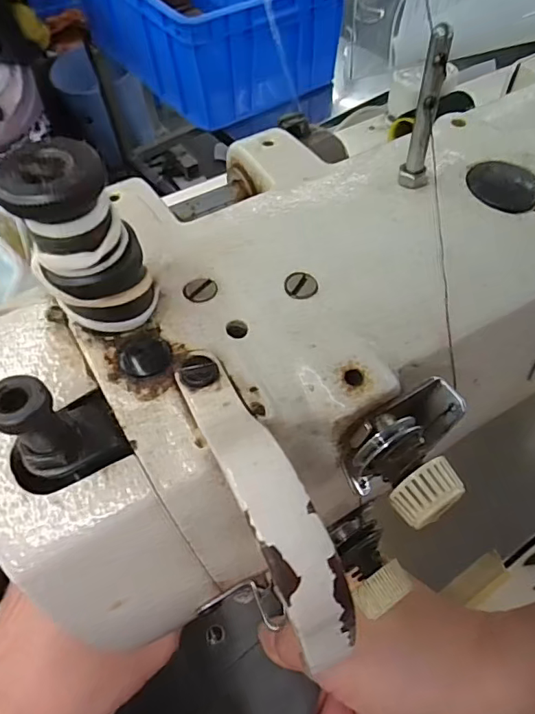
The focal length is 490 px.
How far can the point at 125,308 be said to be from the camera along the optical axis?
110mm

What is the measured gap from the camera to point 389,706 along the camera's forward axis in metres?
0.194

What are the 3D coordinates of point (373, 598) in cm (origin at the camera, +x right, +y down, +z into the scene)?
(3.6, 8.1, 16.1)

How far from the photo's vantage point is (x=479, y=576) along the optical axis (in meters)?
0.281

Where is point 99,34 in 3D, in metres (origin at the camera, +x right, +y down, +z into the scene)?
(-0.401, -0.785, 1.263)

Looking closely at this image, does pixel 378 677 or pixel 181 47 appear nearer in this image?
pixel 378 677

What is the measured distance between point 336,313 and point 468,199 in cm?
5.4

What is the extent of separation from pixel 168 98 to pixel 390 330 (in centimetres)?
117.7

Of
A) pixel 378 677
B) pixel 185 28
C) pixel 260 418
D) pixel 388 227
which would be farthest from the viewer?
pixel 185 28

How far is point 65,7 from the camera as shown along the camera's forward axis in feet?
7.319

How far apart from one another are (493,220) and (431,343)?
0.140 feet

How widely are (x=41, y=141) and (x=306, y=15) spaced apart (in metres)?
0.632

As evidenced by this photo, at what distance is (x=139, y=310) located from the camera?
0.367 ft

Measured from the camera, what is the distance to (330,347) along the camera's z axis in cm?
10.8

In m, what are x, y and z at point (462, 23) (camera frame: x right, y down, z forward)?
(0.198, -0.336, 0.484)

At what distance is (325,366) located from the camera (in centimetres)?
10.6

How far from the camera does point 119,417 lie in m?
0.102

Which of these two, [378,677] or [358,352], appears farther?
[378,677]

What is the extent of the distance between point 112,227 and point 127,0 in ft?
3.860

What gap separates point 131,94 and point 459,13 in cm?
143.5

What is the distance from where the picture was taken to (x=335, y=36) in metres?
1.069

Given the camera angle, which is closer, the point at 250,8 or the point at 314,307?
the point at 314,307

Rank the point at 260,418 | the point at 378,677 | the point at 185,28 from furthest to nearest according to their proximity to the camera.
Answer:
the point at 185,28 > the point at 378,677 > the point at 260,418
